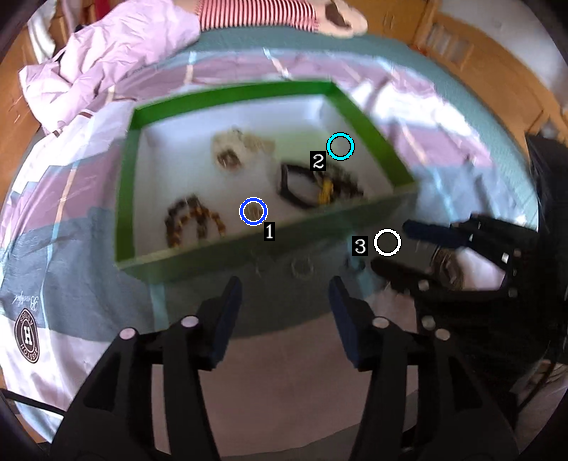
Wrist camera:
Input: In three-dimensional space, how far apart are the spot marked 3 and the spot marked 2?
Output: Around 14.9 centimeters
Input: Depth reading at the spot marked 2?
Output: Around 29.0 centimeters
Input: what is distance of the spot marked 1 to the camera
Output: Around 21.3 centimeters
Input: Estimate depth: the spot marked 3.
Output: Around 23.1 centimeters
